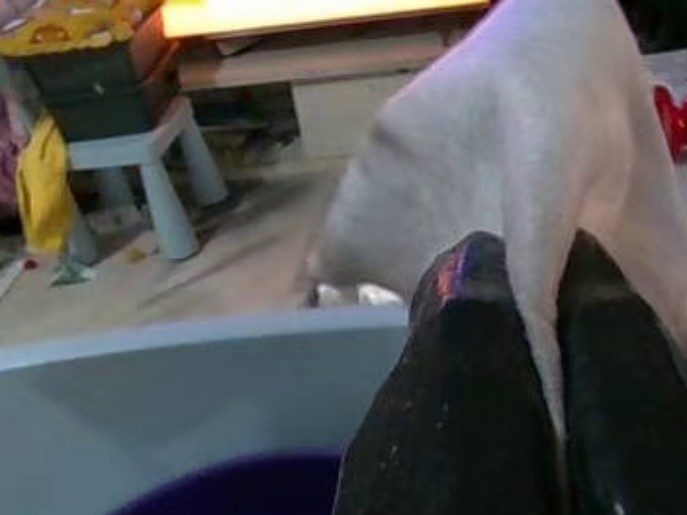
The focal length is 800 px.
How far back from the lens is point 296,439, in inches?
roughly 18.8 in

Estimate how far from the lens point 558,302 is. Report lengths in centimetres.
roughly 7.2 cm

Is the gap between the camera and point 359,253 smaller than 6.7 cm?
no

